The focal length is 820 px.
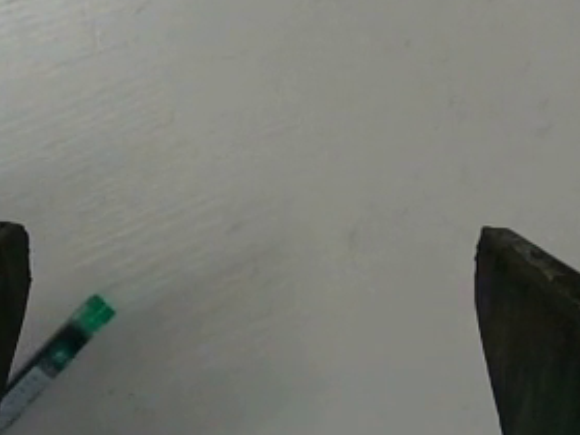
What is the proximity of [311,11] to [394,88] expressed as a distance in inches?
1.79

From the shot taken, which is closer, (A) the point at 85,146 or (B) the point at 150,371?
(A) the point at 85,146

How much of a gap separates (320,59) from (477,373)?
0.151m

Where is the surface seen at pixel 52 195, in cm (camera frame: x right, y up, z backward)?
(-7.6, 0.7, -25.9)

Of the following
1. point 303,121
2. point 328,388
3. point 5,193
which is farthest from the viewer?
point 328,388

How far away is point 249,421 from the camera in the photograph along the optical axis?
304mm

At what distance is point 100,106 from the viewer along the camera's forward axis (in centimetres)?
26.2

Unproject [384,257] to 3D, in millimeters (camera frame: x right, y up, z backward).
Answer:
(36, -15, -319)

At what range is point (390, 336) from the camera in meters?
0.326

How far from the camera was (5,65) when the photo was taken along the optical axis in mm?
247

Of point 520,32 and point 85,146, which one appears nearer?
point 85,146

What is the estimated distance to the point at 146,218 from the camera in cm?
27.4

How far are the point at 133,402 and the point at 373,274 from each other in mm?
102

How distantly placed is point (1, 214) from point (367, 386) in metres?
0.155

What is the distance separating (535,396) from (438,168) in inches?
8.51

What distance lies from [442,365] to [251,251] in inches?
3.98

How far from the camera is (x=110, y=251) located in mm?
271

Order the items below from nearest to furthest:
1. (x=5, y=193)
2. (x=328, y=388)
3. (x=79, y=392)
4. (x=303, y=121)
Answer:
(x=5, y=193) → (x=79, y=392) → (x=303, y=121) → (x=328, y=388)

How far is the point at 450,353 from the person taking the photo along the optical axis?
341 mm

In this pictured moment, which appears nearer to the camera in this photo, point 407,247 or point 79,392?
point 79,392

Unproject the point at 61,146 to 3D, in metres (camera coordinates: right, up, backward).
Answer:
(-0.073, 0.023, -0.258)

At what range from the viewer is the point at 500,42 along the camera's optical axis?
33.0 centimetres

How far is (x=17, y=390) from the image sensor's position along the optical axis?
10.20 inches
